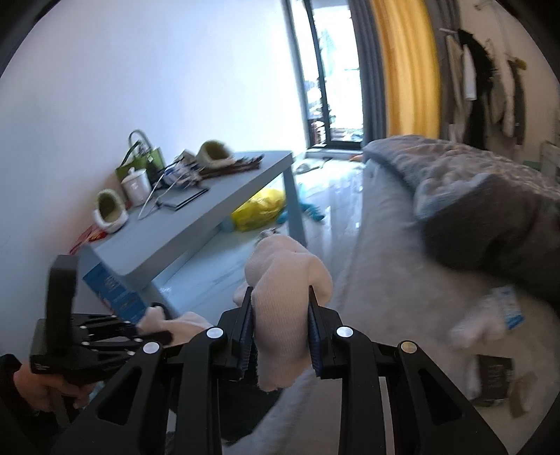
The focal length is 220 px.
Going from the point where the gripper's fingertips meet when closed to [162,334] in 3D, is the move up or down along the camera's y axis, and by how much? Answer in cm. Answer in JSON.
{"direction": "down", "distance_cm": 7.1}

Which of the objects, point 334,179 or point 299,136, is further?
point 299,136

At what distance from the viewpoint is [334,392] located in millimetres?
156

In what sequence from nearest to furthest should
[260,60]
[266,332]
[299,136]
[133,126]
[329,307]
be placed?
[266,332], [329,307], [133,126], [260,60], [299,136]

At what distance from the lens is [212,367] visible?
0.062m

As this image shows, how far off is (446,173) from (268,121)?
1490 mm

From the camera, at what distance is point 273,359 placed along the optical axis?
0.291 ft

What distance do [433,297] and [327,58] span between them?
2279 millimetres

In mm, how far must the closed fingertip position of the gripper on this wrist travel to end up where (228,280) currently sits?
838

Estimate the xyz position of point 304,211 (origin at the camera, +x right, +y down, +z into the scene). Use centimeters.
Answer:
(14.9, -15.3, 127.7)

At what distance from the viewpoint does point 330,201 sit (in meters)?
1.346

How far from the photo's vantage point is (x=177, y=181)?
0.623 m

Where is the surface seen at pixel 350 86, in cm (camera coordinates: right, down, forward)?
(69.3, -146.6, 165.0)

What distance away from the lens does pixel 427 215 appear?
0.239 meters

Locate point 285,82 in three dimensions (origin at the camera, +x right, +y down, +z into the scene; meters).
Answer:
(0.059, -1.401, 1.594)

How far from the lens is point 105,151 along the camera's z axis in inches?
22.47

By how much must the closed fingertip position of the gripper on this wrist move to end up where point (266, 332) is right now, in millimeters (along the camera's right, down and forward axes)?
(-7, 7, -38)

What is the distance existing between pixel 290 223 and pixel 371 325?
2.536 ft

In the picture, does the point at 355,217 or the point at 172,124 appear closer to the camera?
the point at 172,124

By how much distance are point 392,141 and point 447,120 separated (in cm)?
104.2

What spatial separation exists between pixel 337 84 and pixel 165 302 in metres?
2.252

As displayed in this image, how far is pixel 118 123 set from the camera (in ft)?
1.907

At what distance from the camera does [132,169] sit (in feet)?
1.867

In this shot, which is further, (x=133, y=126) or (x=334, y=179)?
(x=334, y=179)

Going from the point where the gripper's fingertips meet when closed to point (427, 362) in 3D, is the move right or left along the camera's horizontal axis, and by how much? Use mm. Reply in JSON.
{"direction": "right", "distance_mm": 52}

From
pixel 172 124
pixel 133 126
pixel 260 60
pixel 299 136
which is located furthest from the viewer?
pixel 299 136

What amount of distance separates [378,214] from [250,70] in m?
1.425
